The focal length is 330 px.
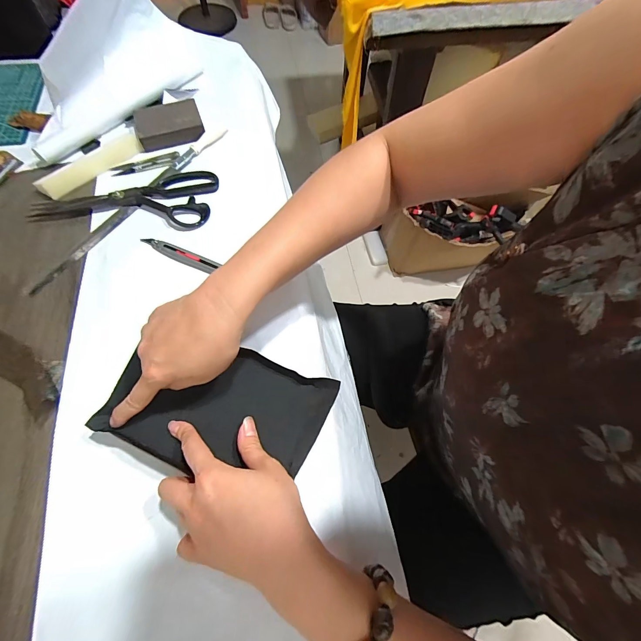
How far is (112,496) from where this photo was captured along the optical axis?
32.1 centimetres

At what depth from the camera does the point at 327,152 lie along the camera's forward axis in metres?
1.47

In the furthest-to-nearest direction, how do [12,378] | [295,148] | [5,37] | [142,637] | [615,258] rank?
[295,148] > [5,37] > [12,378] > [142,637] > [615,258]

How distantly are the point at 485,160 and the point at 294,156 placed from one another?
1615 mm

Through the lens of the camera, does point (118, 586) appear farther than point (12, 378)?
No

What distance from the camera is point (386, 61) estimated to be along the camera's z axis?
1173 millimetres

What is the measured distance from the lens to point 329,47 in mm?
2035

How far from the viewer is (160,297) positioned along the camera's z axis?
42.2 centimetres

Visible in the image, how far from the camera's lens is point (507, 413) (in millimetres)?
215

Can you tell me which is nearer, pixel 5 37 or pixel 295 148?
pixel 5 37

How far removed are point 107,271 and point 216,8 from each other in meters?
2.60

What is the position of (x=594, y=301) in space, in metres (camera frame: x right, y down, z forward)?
(0.146, -0.010, 0.178)

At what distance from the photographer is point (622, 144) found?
0.17 metres

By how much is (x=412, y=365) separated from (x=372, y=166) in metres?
0.29

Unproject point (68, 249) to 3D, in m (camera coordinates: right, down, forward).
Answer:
(-0.335, -0.095, 0.445)

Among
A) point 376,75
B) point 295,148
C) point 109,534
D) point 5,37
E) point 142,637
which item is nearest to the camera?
point 142,637

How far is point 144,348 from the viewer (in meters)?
0.29

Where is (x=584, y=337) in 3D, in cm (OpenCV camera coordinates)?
(14.4, 0.9, 18.3)

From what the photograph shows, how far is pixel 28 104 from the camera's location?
562mm

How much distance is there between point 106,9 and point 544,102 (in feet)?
2.25

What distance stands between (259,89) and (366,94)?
0.84 metres

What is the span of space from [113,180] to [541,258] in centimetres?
56.4

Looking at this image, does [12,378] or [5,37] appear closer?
[12,378]
